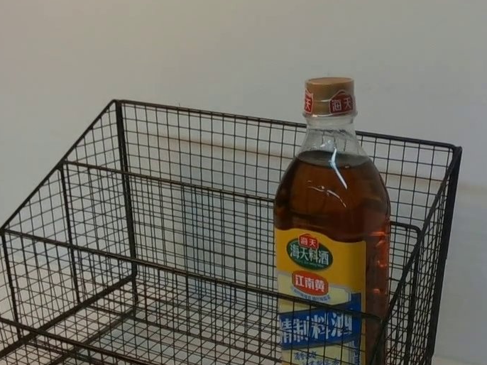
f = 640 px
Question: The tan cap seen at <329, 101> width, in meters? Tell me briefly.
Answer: In reality, the tan cap seen at <329, 101> is 0.033m wide.

